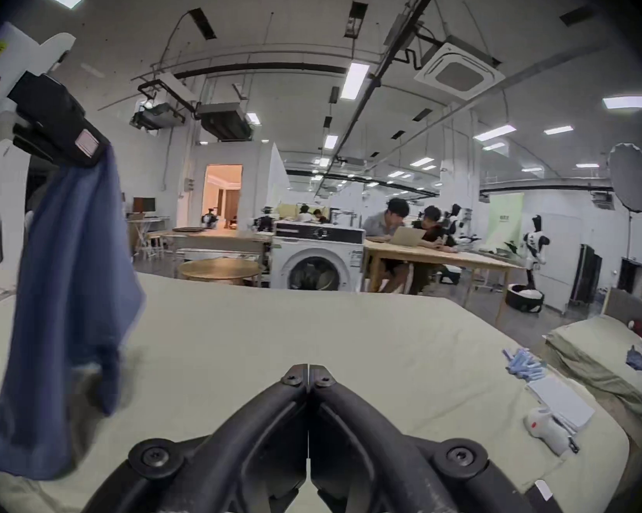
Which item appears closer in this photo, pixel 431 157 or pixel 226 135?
pixel 226 135

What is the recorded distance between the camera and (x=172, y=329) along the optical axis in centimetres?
46.6

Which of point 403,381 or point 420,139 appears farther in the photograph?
point 420,139

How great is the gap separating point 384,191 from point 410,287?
6504mm

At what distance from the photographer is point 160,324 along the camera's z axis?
0.472m

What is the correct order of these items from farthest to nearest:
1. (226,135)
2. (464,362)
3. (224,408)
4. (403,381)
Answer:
1. (226,135)
2. (464,362)
3. (403,381)
4. (224,408)

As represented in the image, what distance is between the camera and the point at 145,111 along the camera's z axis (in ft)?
11.088

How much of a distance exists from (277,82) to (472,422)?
24.557 ft

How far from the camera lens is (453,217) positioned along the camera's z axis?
12.655 ft

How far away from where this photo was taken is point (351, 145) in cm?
803.9

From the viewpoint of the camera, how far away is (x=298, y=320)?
64.6cm

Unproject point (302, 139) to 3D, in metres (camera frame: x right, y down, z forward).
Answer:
(-0.676, -4.599, 7.850)

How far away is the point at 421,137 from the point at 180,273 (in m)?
8.251

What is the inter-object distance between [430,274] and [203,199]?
6.062 m

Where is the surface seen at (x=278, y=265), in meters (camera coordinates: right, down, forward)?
(-0.268, 0.053, 1.386)

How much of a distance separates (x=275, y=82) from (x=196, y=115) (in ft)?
8.272

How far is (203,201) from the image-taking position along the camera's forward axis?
5.704 meters

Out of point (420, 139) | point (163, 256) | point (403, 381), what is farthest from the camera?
point (420, 139)

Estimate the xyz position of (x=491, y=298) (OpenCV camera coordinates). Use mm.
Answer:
(3029, 683, 3126)

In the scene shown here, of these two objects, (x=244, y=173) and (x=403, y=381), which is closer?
(x=403, y=381)

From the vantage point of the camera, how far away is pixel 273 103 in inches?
249.78

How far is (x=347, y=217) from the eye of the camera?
25.378 feet

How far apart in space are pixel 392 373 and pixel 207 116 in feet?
19.446
